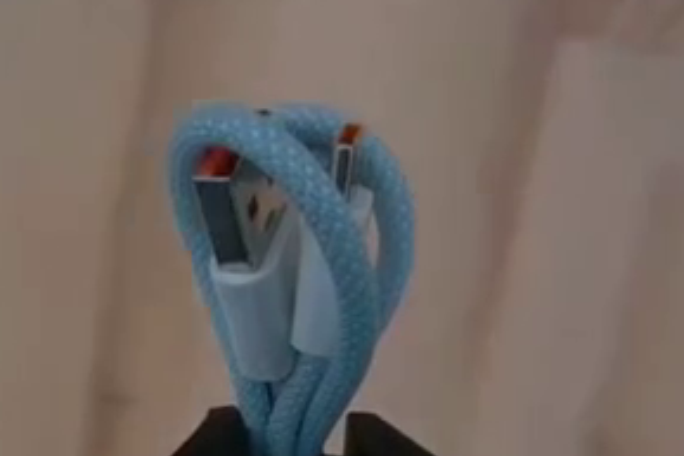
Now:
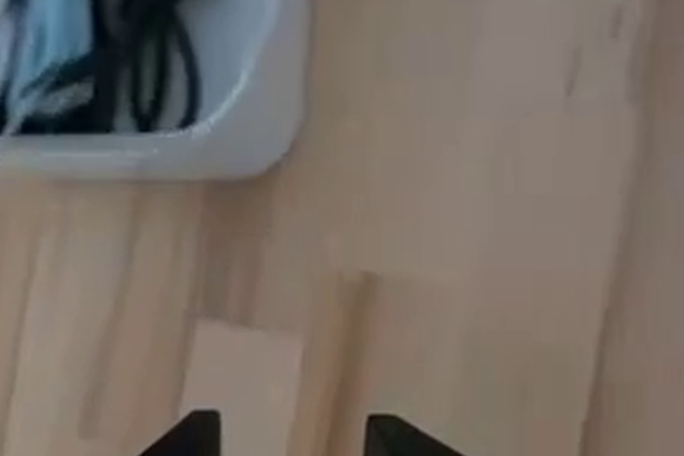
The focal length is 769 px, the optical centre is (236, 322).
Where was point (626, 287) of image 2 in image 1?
[138, 182]
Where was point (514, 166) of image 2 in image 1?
[41, 62]
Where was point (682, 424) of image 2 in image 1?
[181, 302]
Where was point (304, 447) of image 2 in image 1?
out of view
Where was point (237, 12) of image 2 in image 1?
out of view
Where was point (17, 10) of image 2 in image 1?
out of view
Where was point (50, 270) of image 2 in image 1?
out of view
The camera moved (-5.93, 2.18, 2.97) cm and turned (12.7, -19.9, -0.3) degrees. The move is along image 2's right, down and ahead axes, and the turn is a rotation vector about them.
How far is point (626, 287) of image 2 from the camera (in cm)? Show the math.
Match in image 1: (138, 182)
Lens distortion: small
With the camera's turn undone = (138, 182) rotated by (-12.7, 19.9, 0.3) degrees = (409, 355)
Shift in x = 409 - 626 = -217 px
Pixels from centre = 409 - 236 = 173 px
Depth = (focal length × move right - pixels from centre × move ahead) / shift = (769 × (-5.93) - 173 × 2.97) / (-217) = (-4560.17 - 513.81) / (-217) = -5073.98 / (-217) = 23.4 cm
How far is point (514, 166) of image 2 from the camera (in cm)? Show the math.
Match in image 1: (41, 62)
Lens distortion: small
With the camera's turn undone = (41, 62) rotated by (-12.7, 19.9, 0.3) degrees = (317, 247)
Shift in x = 317 - 514 = -197 px
Pixels from centre = 317 - 236 = 81 px
Depth = (focal length × move right - pixels from centre × move ahead) / shift = (769 × (-5.93) - 81 × 2.97) / (-197) = (-4560.17 - 240.57) / (-197) = -4800.74 / (-197) = 24.4 cm
